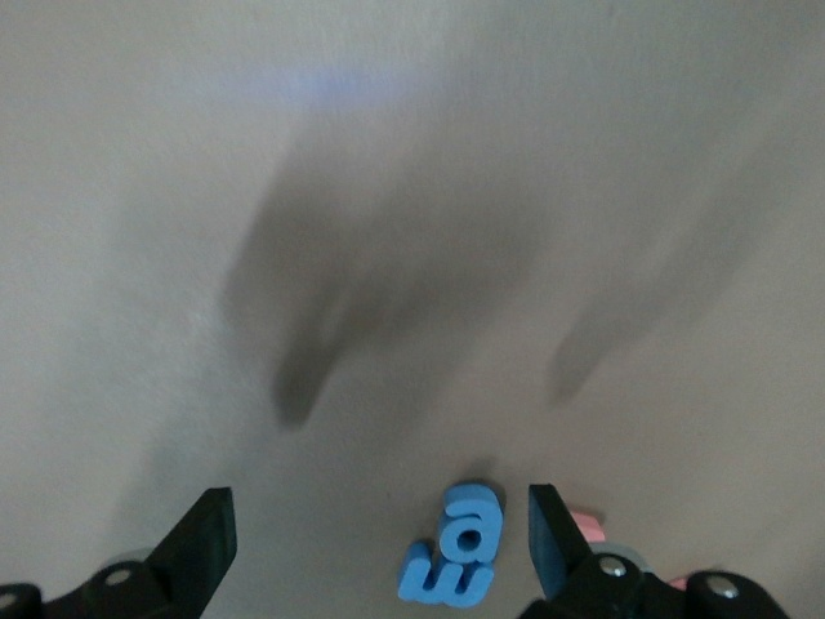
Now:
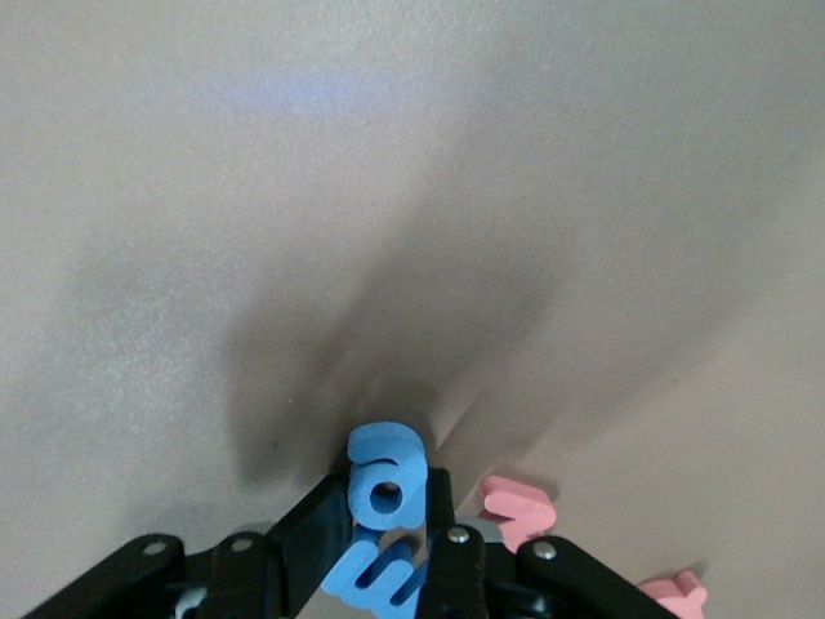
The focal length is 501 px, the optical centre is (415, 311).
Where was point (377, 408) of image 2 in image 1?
[465, 465]
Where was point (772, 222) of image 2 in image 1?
[780, 312]
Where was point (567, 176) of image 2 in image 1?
[615, 292]
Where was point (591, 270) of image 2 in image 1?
[633, 358]
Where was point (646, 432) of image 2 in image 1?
[676, 471]
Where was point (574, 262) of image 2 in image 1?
[619, 353]
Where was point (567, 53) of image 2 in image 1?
[616, 205]
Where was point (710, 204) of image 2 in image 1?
[729, 303]
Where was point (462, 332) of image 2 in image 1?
[531, 408]
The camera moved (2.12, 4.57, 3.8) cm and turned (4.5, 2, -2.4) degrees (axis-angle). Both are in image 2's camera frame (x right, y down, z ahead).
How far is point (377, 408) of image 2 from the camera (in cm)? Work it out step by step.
Same point in image 1: (465, 465)
Lens distortion: small
Corrected for the turn = (465, 465) rotated by (-4.5, -2, 2.4) degrees = (441, 510)
Shift in y = 510 − 408 = 102 px
Pixels from centre = 510 − 311 = 199 px
Depth = (focal length × move down − pixels from centre × move ahead) / shift = (501 × 4.57 − 199 × 3.8) / 102 = (2289.57 − 756.2) / 102 = 1533.37 / 102 = 15.0 cm
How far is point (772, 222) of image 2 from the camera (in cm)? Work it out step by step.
Same point in image 1: (780, 312)
Lens distortion: small
Corrected for the turn = (780, 312) rotated by (-4.5, -2, 2.4) degrees = (754, 366)
Shift in y = 366 − 222 = 144 px
Pixels from centre = 366 − 311 = 55 px
Depth = (focal length × move down − pixels from centre × move ahead) / shift = (501 × 4.57 − 55 × 3.8) / 144 = (2289.57 − 209) / 144 = 2080.57 / 144 = 14.4 cm
